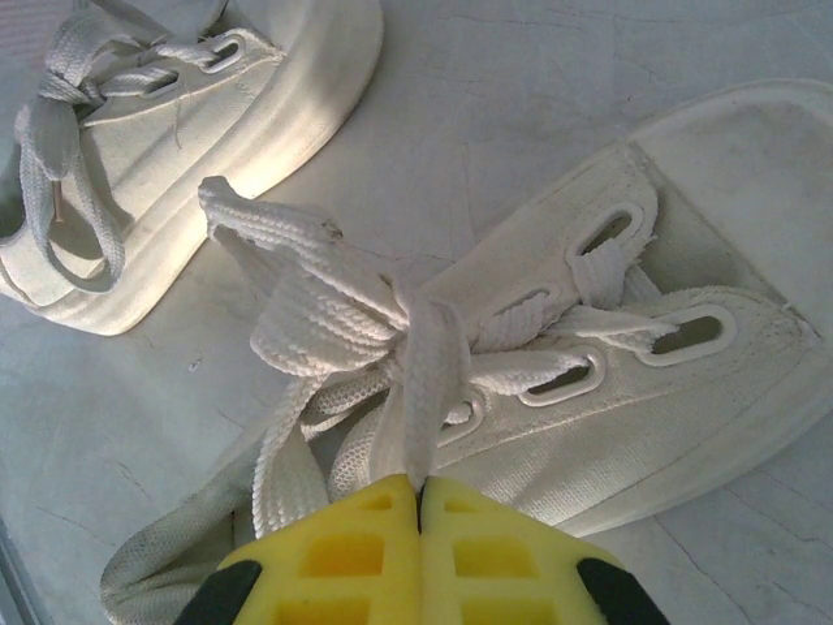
**How far does the hand have to reach forward to get level with the cream canvas sneaker at (x=139, y=111)?**
around 0.177 meters

**Which way and how far, horizontally and vertically, to line the fingers up with the cream canvas sneaker at (x=139, y=111)?**
0.124 meters left and 0.054 meters up

